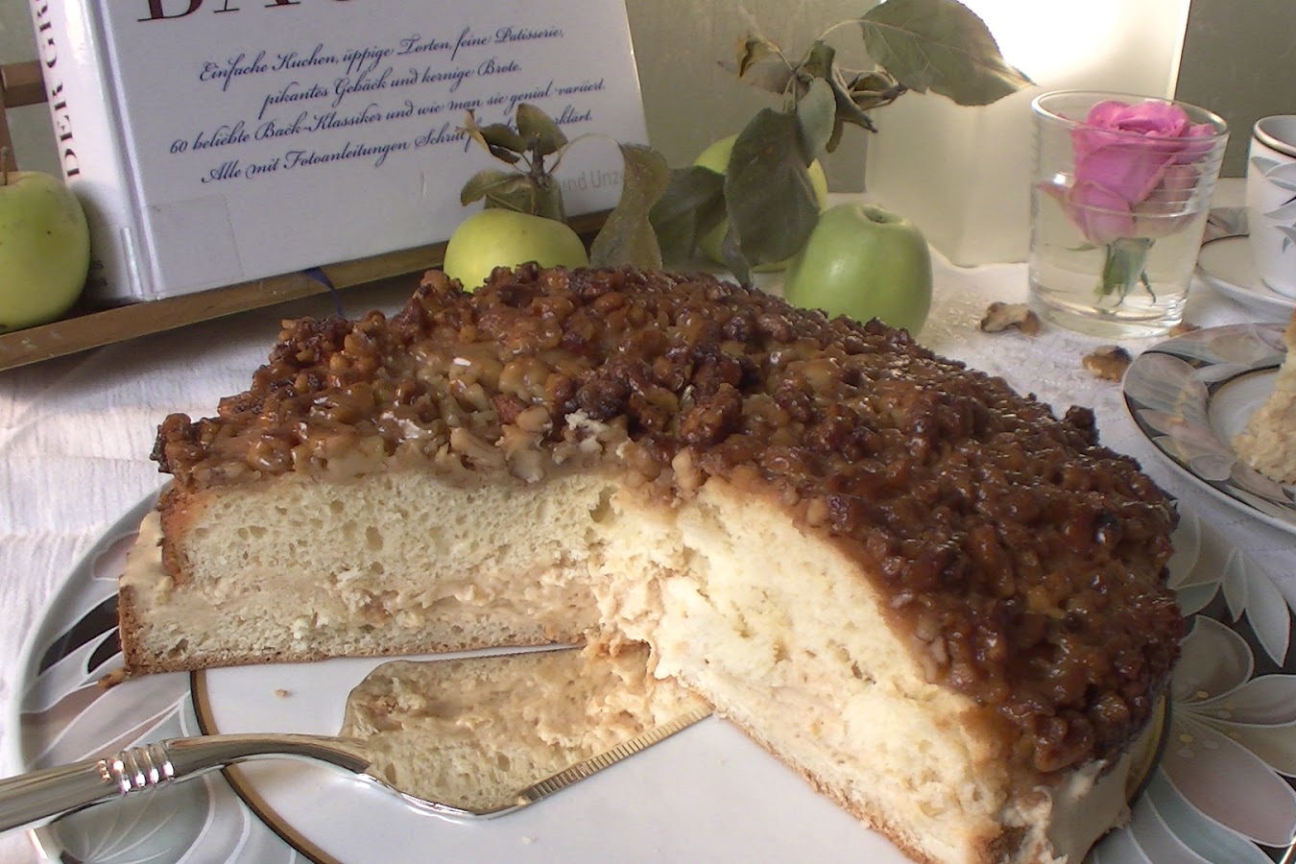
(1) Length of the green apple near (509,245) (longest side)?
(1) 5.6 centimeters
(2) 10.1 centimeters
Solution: 1
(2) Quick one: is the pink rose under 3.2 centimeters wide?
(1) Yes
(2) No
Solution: 2
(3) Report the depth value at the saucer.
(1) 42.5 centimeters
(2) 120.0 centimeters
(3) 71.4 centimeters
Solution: 3
